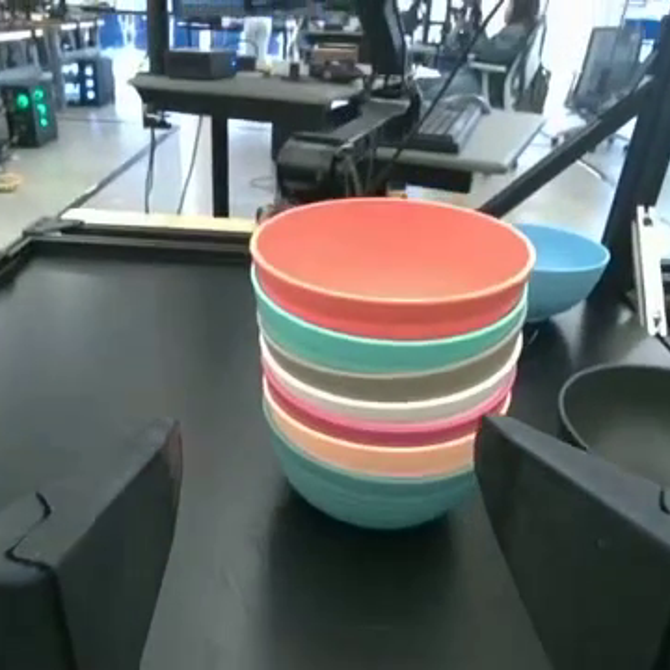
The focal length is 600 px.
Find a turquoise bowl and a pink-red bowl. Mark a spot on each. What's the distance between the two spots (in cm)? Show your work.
Turquoise bowl: pixel (378, 503), depth ≈ 34.1 cm
Pink-red bowl: pixel (378, 434), depth ≈ 31.1 cm
Offset in the image plane ≈ 4.4 cm
Depth offset = 34.1 - 31.1 = 3.0 cm
Straight-line distance = √(offset in the image plane² + depth offset²) = √(4.4² + 3.0²) = 5.3 cm
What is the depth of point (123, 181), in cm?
406.9
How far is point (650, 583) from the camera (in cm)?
6.5
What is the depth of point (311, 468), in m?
0.34
